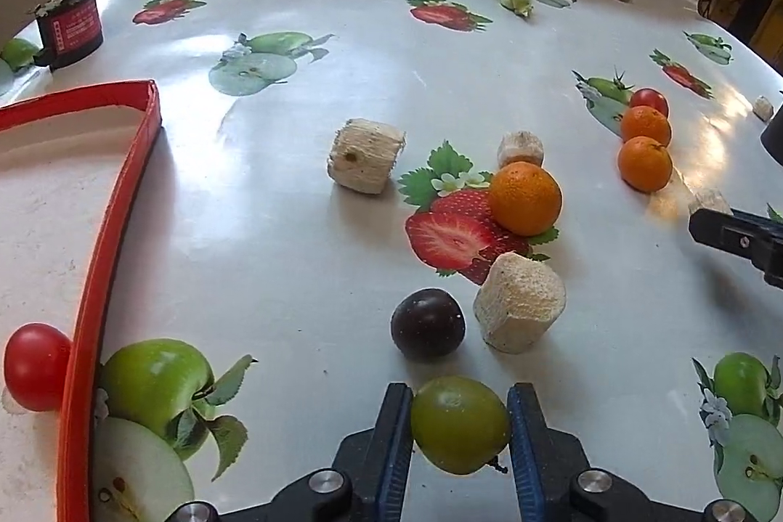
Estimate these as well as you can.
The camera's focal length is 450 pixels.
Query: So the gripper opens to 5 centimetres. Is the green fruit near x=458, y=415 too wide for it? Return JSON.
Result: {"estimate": false}
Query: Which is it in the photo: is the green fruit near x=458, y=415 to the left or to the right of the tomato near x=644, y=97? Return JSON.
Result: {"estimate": "left"}
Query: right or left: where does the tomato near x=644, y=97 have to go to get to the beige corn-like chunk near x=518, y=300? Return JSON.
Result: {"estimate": "left"}
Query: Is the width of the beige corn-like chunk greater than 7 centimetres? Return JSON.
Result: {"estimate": false}
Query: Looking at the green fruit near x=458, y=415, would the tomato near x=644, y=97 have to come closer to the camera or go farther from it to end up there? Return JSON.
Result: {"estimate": "closer"}
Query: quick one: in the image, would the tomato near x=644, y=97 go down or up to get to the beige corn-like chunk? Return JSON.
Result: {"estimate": "down"}
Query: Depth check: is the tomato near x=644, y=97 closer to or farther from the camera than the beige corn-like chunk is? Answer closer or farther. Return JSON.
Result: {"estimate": "farther"}
